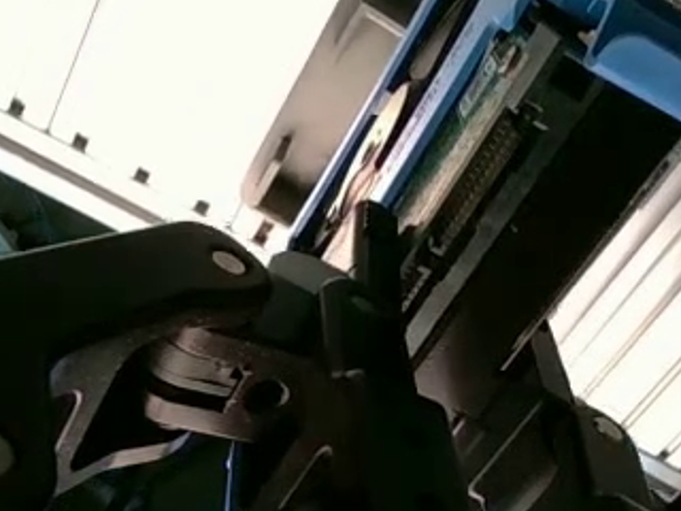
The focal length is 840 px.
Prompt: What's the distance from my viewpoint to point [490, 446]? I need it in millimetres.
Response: Roughly 131 millimetres.

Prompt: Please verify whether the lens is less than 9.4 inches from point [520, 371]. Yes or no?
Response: Yes.

